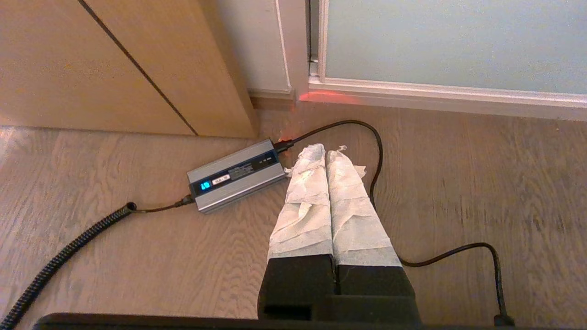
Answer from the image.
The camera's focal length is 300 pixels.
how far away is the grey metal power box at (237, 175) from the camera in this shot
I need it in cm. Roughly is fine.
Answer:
72 cm
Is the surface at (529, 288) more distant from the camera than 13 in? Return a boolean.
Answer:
true
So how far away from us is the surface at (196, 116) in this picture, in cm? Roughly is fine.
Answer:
69 cm
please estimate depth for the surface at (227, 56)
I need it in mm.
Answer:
509 mm
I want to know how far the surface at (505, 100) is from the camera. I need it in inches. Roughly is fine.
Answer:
29 in
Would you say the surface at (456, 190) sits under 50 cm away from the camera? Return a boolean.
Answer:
false
